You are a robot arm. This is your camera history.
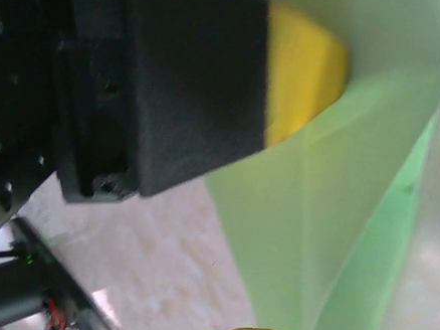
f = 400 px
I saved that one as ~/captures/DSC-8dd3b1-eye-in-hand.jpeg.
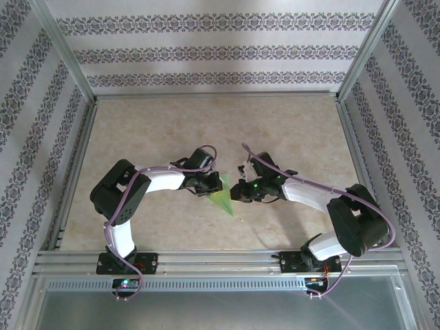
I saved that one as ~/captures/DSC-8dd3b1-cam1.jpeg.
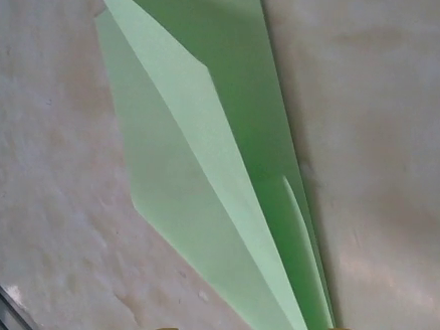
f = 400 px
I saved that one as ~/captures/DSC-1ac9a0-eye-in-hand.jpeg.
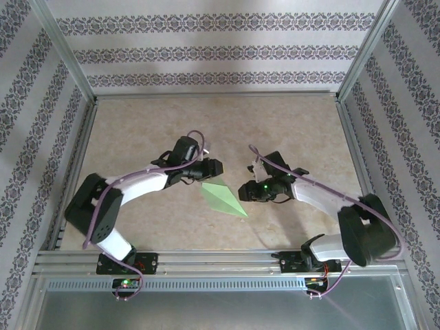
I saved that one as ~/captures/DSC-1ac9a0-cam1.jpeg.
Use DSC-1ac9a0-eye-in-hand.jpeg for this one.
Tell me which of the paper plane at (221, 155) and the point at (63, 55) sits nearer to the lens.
paper plane at (221, 155)
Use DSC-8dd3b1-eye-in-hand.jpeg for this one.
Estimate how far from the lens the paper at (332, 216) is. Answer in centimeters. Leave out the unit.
13.6
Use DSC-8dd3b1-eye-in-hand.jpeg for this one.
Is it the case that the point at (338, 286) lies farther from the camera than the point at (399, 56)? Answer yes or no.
Yes
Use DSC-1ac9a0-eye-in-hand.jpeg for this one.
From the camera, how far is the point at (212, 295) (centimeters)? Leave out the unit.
17.5
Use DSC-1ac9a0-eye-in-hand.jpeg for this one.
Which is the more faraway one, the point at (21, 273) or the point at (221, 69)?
point at (21, 273)
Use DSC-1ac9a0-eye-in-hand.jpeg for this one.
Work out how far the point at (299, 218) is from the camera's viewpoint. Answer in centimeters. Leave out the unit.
13.9
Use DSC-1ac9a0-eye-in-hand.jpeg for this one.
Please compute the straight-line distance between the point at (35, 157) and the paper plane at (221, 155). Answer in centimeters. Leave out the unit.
16.4
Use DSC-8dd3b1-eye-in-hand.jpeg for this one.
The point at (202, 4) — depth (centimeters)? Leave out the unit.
9.0
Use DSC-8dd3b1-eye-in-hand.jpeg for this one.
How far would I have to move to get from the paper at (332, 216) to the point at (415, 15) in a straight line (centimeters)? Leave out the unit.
6.7
